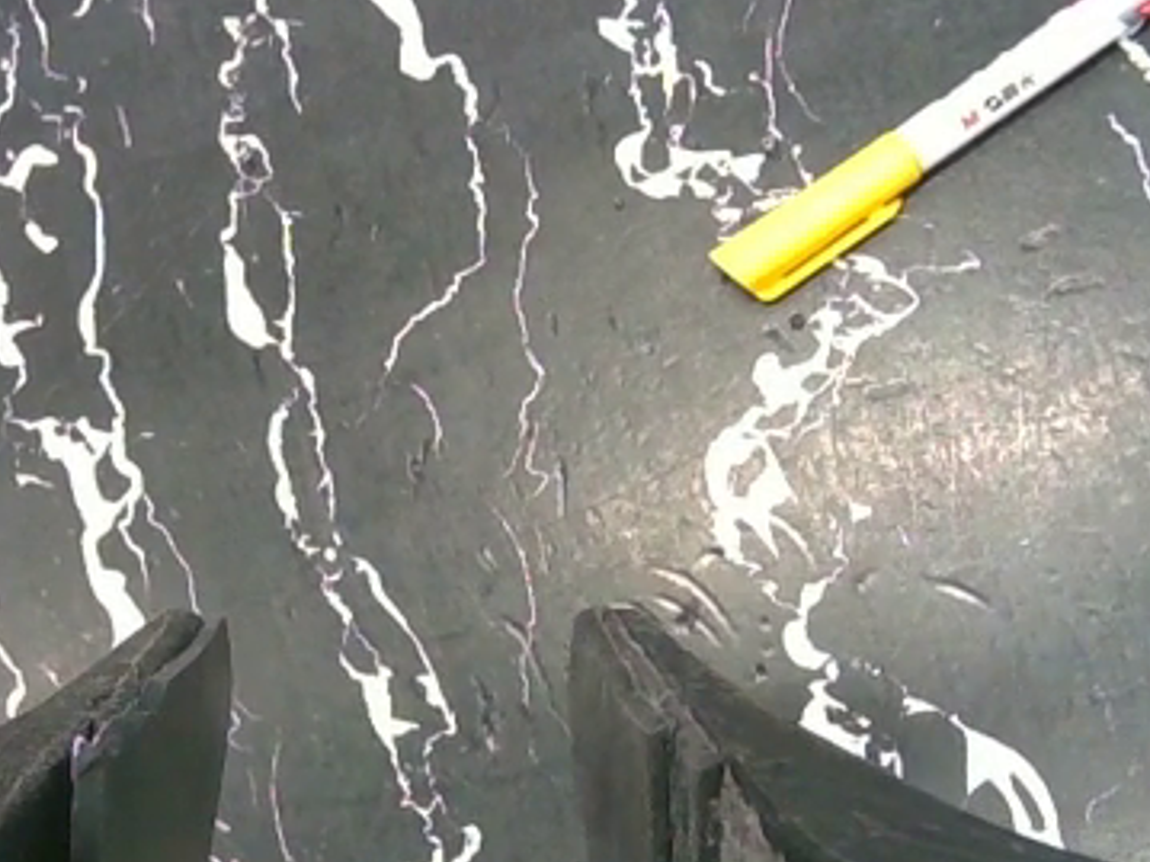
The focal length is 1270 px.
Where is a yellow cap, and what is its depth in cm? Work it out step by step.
Position in the image: (789, 245)
Edges: (734, 281), (917, 157)
Apparent span = sqrt((917 - 734)^2 + (281 - 157)^2) = 221 px
Physical span ≈ 4.1 cm
Depth = focal length * physical span / apparent span = 1270 * 4.1 / 221 = 23.6 cm
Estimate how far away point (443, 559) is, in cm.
27.7
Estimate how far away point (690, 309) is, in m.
0.263
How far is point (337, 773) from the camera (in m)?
0.281
